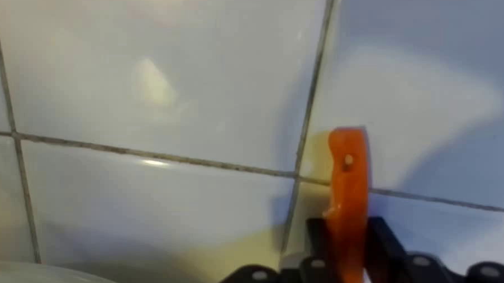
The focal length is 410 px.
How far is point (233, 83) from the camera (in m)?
0.142
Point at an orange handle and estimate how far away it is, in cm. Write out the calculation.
Position in the image: (345, 216)
Edge pixels: (326, 211), (367, 213)
Apparent span = sqrt((367 - 326)^2 + (213 - 211)^2) = 41 px
True span: about 1.5 cm
Depth = focal length * true span / apparent span = 410 * 1.5 / 41 = 15.0 cm
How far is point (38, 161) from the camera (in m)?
0.163
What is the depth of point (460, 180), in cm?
15.4
